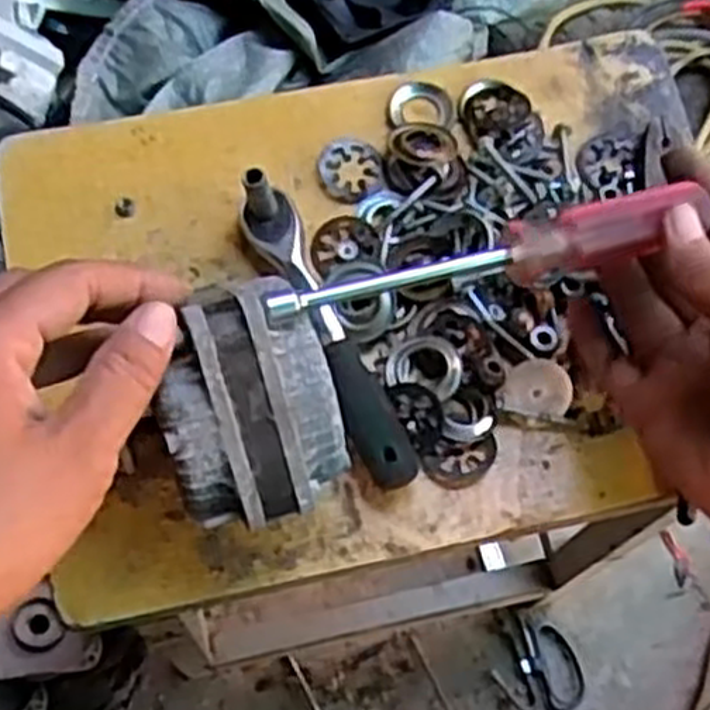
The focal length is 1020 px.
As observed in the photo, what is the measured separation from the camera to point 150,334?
330mm

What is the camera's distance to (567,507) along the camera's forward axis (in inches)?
17.21

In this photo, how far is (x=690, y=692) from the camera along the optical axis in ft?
2.752

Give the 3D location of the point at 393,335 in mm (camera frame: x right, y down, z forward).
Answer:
(17, -8, 459)

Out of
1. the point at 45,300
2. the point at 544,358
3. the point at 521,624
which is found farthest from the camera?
the point at 521,624

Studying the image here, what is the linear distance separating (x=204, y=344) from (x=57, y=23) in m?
0.771

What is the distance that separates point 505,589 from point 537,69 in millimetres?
402

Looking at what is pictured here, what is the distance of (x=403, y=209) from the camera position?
1.553 feet

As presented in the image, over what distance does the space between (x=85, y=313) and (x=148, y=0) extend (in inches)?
28.28

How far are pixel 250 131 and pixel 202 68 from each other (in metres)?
0.474

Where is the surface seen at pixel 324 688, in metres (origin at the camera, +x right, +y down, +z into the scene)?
(-0.025, 0.270, 0.813)

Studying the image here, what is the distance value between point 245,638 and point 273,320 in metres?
0.454

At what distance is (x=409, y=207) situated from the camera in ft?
1.554

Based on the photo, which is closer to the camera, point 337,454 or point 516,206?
point 337,454

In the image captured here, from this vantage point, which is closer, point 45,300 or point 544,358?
point 45,300

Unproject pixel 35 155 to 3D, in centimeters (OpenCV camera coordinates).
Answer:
(-14.9, -9.3, 47.8)

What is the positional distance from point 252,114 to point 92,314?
19.4 cm

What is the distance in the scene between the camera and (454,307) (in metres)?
0.457

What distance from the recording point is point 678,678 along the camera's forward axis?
84.9 cm

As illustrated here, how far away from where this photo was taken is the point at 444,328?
45.4cm

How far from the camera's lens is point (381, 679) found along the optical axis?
32.20 inches

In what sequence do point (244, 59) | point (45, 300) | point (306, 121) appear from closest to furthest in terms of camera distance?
point (45, 300) < point (306, 121) < point (244, 59)

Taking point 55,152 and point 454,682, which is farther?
point 454,682
